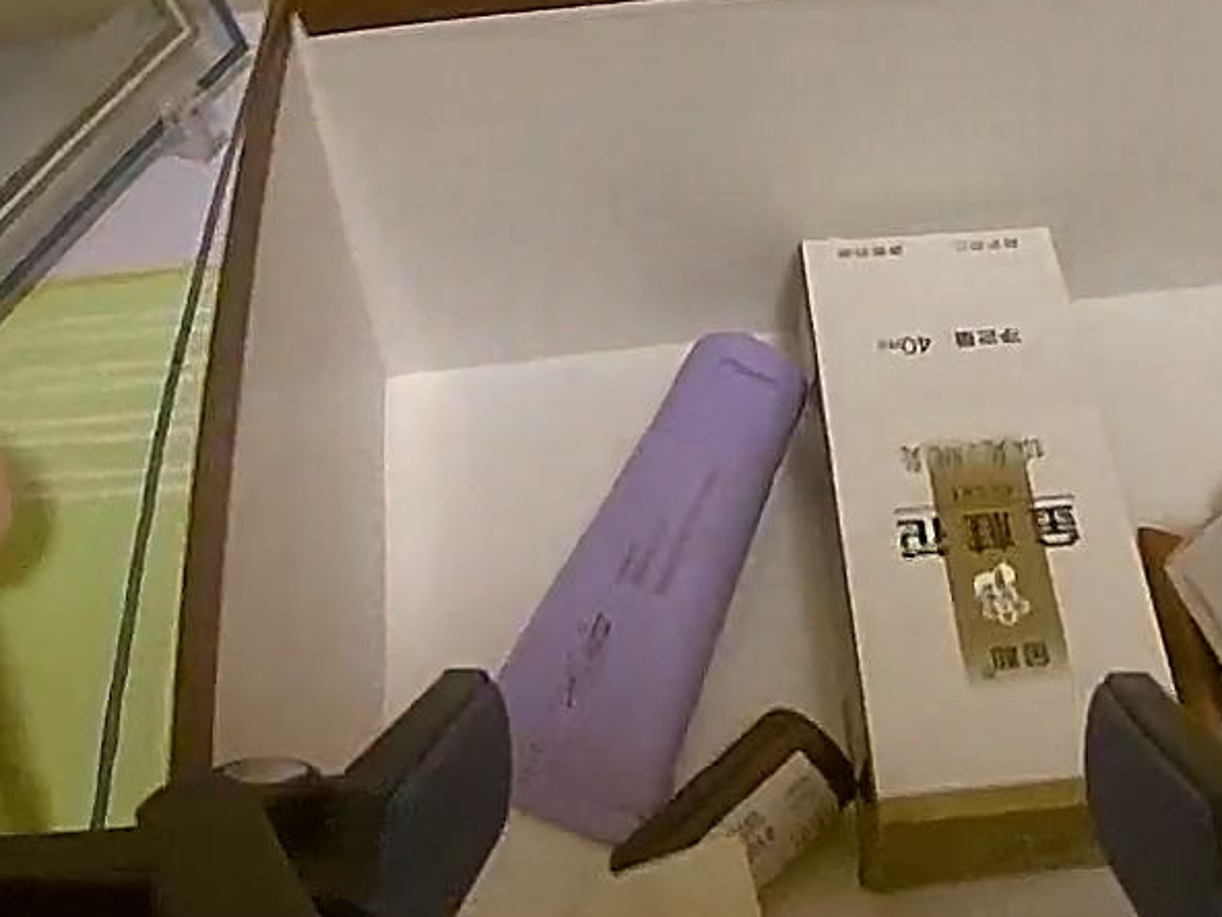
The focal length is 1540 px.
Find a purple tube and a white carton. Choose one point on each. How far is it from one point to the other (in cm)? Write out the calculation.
Purple tube: at (605, 670), depth ≈ 29.8 cm
White carton: at (995, 622), depth ≈ 28.2 cm
Offset in the image plane ≈ 7.6 cm
Depth offset = 29.8 − 28.2 = 1.6 cm
Total distance = √(offset in the image plane² + depth offset²) = √(7.6² + 1.6²) = 7.8 cm
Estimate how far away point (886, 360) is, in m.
0.323
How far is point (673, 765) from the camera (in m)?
0.290
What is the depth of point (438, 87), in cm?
30.3
